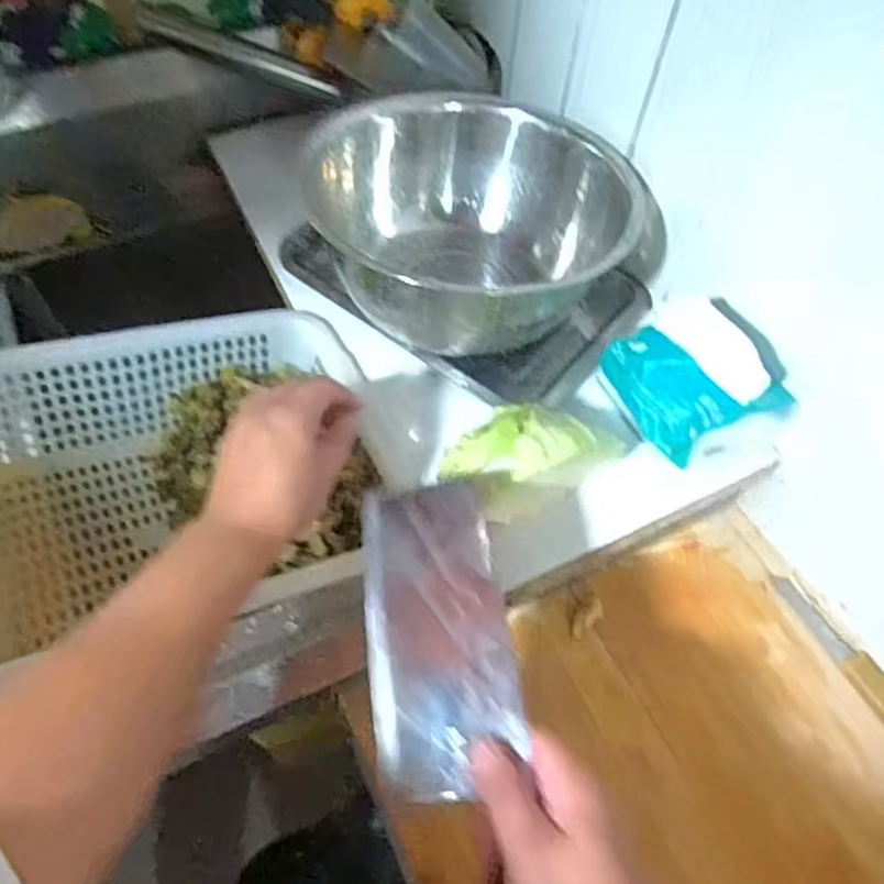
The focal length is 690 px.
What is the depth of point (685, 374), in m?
0.50
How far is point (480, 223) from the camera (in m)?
0.52
